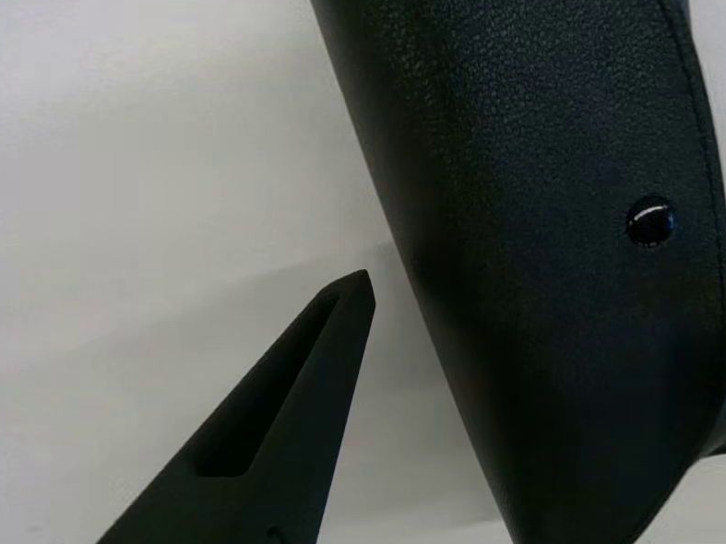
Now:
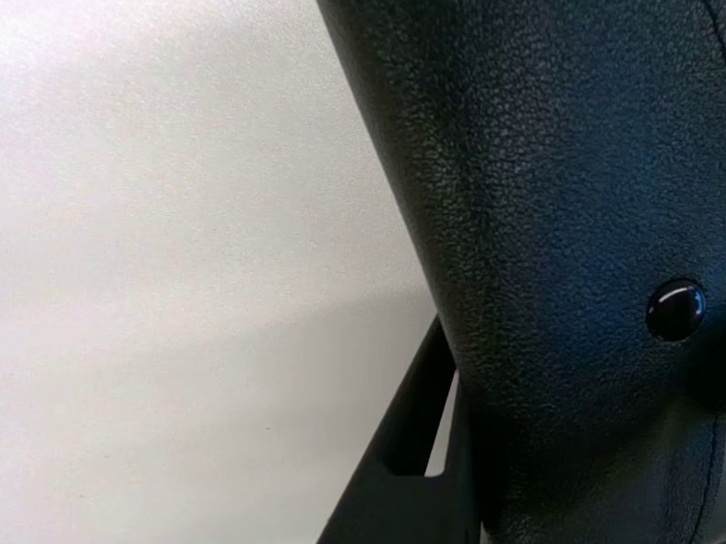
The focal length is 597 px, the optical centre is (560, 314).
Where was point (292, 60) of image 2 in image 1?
[264, 42]
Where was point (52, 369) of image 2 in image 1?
[41, 345]
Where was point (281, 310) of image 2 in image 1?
[260, 277]
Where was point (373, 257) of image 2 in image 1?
[344, 223]
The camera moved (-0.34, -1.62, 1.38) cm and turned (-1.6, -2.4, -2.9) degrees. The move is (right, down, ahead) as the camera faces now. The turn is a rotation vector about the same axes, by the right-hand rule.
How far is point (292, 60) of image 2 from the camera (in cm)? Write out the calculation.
In image 1: (264, 42)
Lens distortion: small
Without the rotation = (264, 42) rotated by (1.6, 2.4, 2.9) degrees = (305, 13)
Disparity in y = 13 - 60 = -47 px
Pixels from centre = 13 - 314 = -301 px
Depth = (focal length × move down - pixels from centre × move ahead) / disparity = (597 × (-1.62) - (-301) × 1.38) / (-47) = (-967.14 - (-415.38)) / (-47) = -551.76 / (-47) = 11.7 cm
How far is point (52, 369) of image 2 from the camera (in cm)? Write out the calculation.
In image 1: (41, 345)
Lens distortion: too large to triangulate
Depth by eye ≈ 14.2 cm
